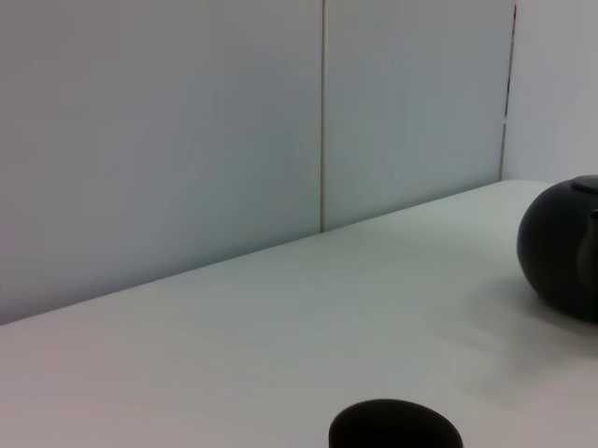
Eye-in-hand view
Query: Give me the direct distance from the surface at (204, 28) to the surface at (297, 190). (Unit: meters) Return JSON.
Result: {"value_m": 0.183}
Query: Hey, which is nearer the camera, the surface at (64, 174) or the surface at (435, 231)? Return JSON.
Result: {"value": "surface at (64, 174)"}
Query: Estimate the true distance between the surface at (496, 69) and the surface at (435, 231). (Unit: meters) Return JSON.
Result: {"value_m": 0.326}
Query: If I'm looking through this camera, how far away is the surface at (297, 190) (meters)? Return JSON.
Result: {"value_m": 0.573}
Query: The surface at (204, 28) is how far from the camera (meters)? Return JSON.
Result: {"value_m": 0.464}
Query: Is the surface at (496, 69) more distant from the camera than 0.4 m? Return JSON.
Result: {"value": true}
Query: Estimate the camera's range to the surface at (21, 140). (Unit: meters) Return JSON.
Result: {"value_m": 0.389}
Query: For this image, determine the depth of the surface at (281, 341). (Unit: meters) Return JSON.
Result: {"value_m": 0.365}
